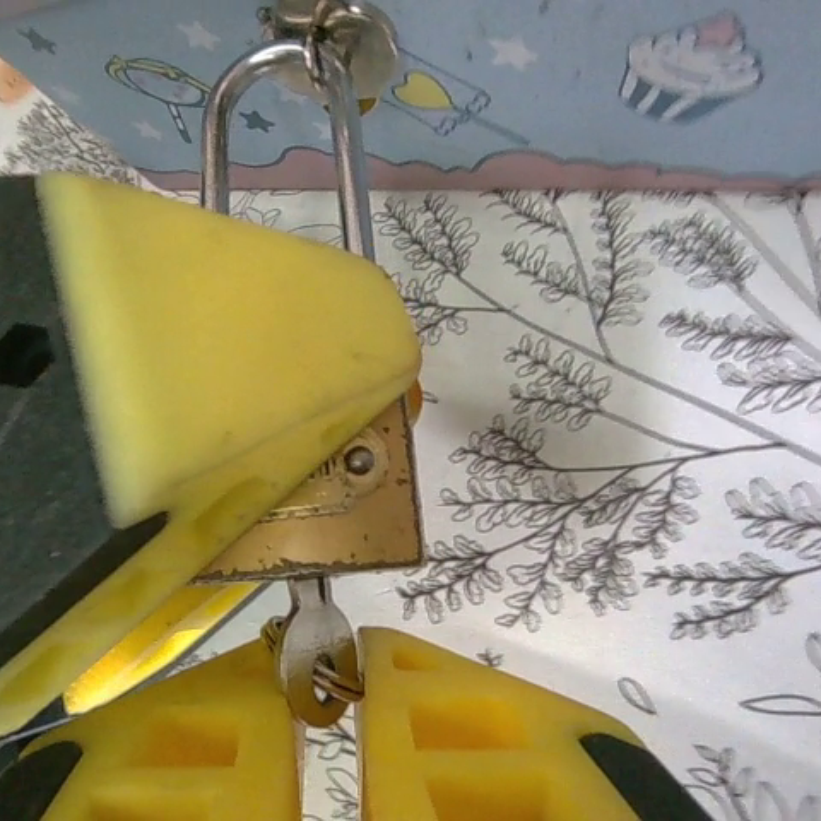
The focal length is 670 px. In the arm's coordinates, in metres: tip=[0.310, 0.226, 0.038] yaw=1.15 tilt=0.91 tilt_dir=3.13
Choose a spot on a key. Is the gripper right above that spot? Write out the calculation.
Key: at (315, 650)
Where the gripper would land: (328, 664)
Gap right in the image ≈ 0.009 m
Gap up in the image ≈ 0.002 m
Image right, in the arm's axes = (cos(yaw), sin(yaw)) = (cos(1.15), sin(1.15)) = (0.408, 0.913)
Image up, in the arm's axes = (-sin(yaw), cos(yaw)) = (-0.913, 0.408)
Move = gap right × image right + gap up × image up = 0.009 × (0.408, 0.913) + 0.002 × (-0.913, 0.408) = (0.002, 0.009) m
Target = tip + move = (0.310, 0.226) + (0.002, 0.009) = (0.312, 0.235) m
Distance to move = √(0.002² + 0.009²) = 0.009 m
Lined up (within 0.02 m)? 0.009 < 0.02, so yes
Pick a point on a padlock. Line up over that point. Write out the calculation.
Padlock: at (339, 507)
Where the gripper would land: (328, 664)
Gap right in the image ≈ 0.013 m
Gap up in the image ≈ 0.017 m
Image right, in the arm's axes = (cos(yaw), sin(yaw)) = (cos(1.15), sin(1.15)) = (0.408, 0.913)
Image up, in the arm's axes = (-sin(yaw), cos(yaw)) = (-0.913, 0.408)
Move = gap right × image right + gap up × image up = 0.013 × (0.408, 0.913) + 0.017 × (-0.913, 0.408) = (-0.010, 0.019) m
Target = tip + move = (0.310, 0.226) + (-0.010, 0.019) = (0.300, 0.245) m
Distance to move = √((-0.010)² + 0.019²) = 0.021 m
Lined up to begin with (within 0.02 m)? 0.021 ≥ 0.02, so no
